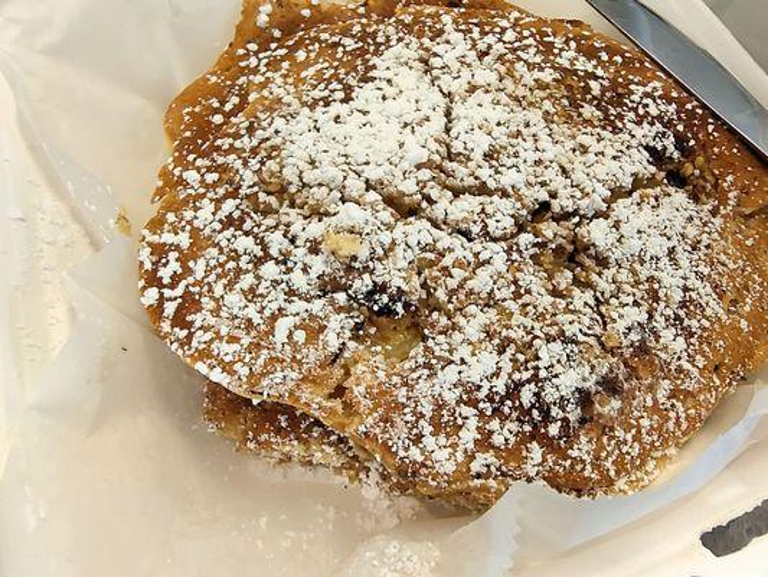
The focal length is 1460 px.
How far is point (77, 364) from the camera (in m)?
0.316
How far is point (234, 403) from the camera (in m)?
0.333
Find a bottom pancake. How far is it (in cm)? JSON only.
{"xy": [304, 442], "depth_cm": 32.8}
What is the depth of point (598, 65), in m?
0.343
